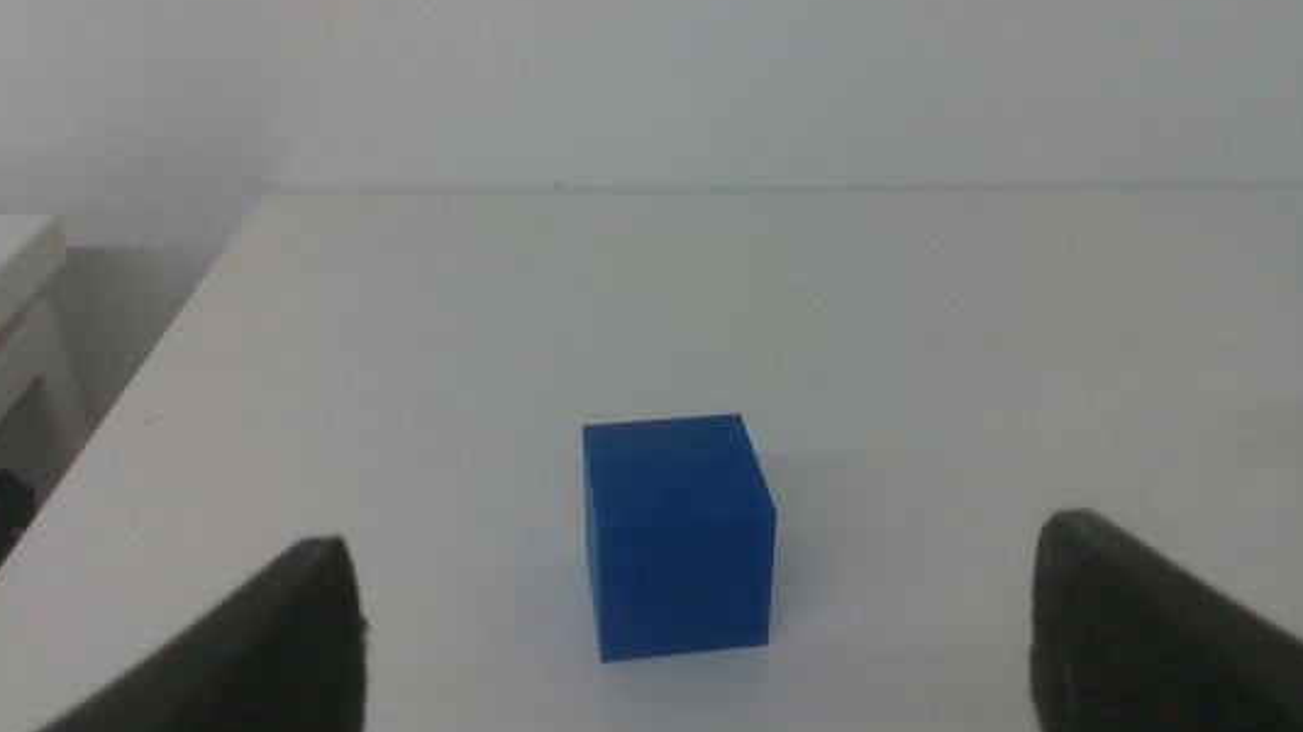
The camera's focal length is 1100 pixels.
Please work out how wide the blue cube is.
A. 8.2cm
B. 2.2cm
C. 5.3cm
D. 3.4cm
C.
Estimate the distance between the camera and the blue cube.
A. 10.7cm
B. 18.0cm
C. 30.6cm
C.
